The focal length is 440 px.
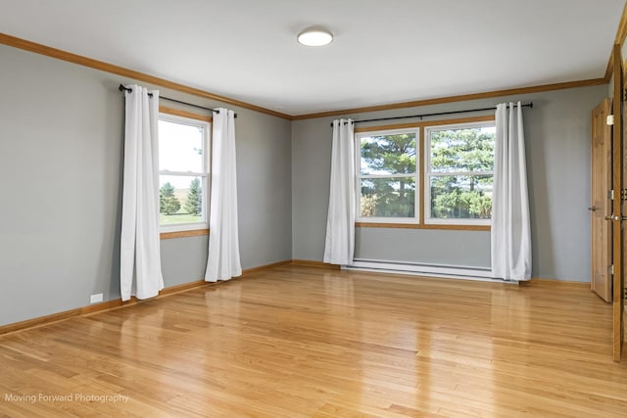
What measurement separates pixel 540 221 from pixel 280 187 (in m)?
3.86

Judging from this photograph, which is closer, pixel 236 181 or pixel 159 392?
pixel 159 392

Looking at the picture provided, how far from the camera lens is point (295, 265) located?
7.36 meters

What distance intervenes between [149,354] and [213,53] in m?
2.76

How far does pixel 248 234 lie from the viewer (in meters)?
6.54

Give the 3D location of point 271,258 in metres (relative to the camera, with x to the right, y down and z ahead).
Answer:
(-0.67, 0.80, 7.03)

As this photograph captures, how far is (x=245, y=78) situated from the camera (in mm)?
5078

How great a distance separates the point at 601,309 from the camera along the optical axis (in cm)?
430

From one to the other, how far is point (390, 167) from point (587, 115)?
260 centimetres

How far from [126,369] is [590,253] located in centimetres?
521

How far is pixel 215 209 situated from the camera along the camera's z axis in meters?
5.74

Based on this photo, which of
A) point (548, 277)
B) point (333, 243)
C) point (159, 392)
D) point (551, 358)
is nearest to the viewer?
point (159, 392)

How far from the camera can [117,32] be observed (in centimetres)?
363

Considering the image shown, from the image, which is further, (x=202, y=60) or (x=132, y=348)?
(x=202, y=60)

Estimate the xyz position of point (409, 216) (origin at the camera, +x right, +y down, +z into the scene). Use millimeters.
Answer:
(1426, 117, 6527)

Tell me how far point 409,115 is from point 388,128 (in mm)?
385

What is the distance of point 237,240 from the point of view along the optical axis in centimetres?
605

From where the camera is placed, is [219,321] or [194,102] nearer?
[219,321]

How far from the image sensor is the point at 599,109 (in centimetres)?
478

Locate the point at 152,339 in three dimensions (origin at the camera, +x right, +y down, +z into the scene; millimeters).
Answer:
(-1288, 1041, 3494)

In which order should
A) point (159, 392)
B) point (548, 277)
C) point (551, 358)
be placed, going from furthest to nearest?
point (548, 277) > point (551, 358) > point (159, 392)

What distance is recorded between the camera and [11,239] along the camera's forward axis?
146 inches

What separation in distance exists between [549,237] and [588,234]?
42 cm
